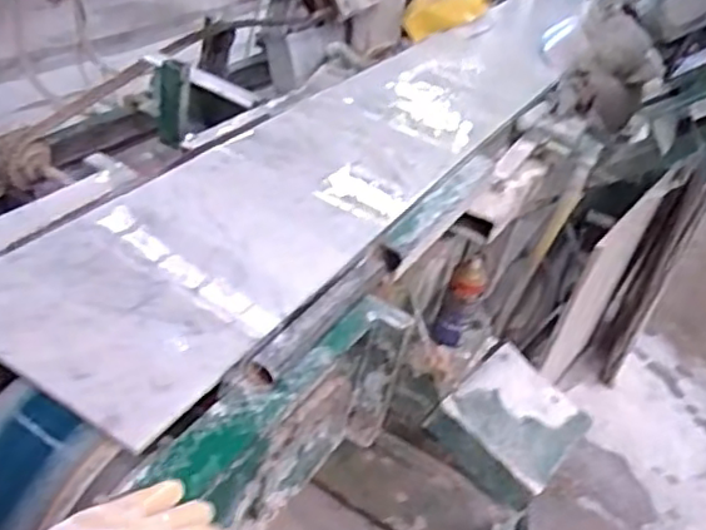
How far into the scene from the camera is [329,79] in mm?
1527

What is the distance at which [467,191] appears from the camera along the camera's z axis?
1207mm

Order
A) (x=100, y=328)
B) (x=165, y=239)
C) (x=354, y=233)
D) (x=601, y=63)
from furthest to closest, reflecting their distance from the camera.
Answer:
(x=601, y=63) > (x=354, y=233) > (x=165, y=239) > (x=100, y=328)

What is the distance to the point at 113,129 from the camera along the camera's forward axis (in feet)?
6.915

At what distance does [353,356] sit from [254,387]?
0.204m

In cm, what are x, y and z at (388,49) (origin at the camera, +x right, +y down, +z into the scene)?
(7.6, -46.6, 160.5)

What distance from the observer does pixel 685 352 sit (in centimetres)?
220.3

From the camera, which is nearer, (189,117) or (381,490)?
(381,490)

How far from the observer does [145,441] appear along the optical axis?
67.8cm

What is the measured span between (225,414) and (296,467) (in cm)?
25.8

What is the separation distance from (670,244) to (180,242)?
1.329 meters

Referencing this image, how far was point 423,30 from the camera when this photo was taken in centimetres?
165.3

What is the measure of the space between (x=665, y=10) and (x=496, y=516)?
104.9 centimetres

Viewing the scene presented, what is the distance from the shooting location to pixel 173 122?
1.680 metres

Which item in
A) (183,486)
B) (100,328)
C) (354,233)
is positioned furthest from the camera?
(354,233)

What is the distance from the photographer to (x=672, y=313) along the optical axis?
7.470 ft

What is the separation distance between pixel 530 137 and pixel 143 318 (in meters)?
0.941

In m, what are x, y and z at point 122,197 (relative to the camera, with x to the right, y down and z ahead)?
(-0.306, -0.089, 0.960)

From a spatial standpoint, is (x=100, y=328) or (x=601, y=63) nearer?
(x=100, y=328)

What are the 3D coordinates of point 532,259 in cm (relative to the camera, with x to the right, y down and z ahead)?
(39.9, -1.1, 166.8)

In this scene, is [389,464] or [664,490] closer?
[389,464]

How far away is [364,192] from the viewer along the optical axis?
1.098 m

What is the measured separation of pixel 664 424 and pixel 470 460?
35.16 inches
